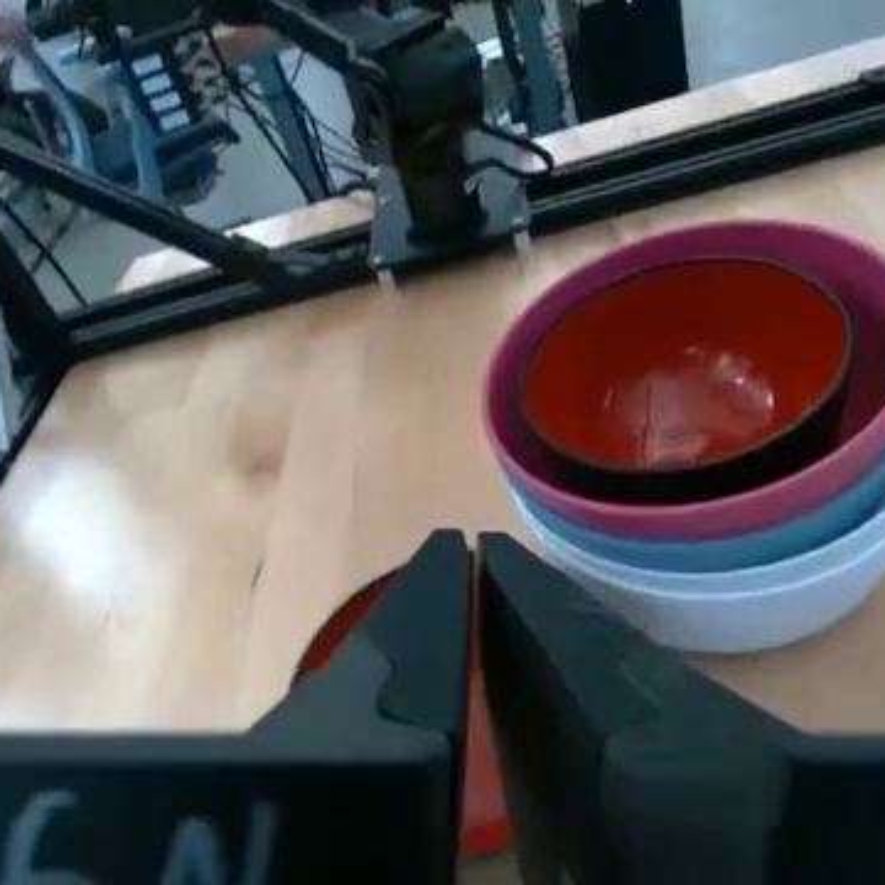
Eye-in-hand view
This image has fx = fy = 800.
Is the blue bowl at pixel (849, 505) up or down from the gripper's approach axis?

Down

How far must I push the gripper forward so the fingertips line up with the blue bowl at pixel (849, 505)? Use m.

0.120 m

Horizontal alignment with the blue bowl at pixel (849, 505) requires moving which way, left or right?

Right

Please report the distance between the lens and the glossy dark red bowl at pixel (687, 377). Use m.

0.328 m

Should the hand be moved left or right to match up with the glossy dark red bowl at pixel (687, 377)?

Right

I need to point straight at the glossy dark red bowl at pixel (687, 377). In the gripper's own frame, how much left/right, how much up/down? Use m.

Right 0.106 m and down 0.036 m

